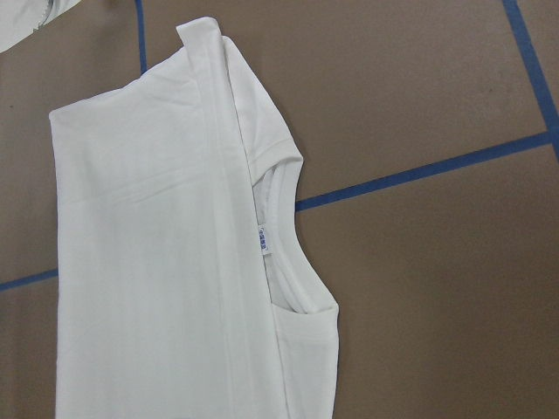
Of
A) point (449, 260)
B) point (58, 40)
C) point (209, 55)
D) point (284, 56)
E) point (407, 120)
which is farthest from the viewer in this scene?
point (58, 40)

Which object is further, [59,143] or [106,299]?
[59,143]

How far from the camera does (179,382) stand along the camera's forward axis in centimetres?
40.1

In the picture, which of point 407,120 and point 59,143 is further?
point 59,143

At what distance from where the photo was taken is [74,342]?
46.7 cm

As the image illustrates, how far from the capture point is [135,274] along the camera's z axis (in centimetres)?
45.1

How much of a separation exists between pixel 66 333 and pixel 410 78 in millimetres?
467

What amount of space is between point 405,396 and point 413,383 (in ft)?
0.040

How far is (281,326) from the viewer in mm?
367

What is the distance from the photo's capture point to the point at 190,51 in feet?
1.550

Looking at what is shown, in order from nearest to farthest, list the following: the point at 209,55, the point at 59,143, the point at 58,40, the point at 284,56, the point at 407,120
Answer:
the point at 407,120 → the point at 284,56 → the point at 209,55 → the point at 59,143 → the point at 58,40

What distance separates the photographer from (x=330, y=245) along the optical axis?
0.367 m

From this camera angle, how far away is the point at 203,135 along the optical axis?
449 mm

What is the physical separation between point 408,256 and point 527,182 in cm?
10.6

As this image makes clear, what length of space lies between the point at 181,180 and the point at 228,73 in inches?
5.05

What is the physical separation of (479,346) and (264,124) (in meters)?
0.278

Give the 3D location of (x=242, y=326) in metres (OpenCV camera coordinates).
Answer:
(-0.036, 0.112, 0.383)

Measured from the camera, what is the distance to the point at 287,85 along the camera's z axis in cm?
41.9

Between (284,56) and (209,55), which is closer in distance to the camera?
(284,56)

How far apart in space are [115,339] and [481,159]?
40.8 cm

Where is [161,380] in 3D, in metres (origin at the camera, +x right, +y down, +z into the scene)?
(-0.121, 0.175, 0.411)

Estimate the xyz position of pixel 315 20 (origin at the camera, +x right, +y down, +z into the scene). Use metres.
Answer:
(0.036, -0.195, 0.419)

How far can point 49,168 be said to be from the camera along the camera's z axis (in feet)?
1.833
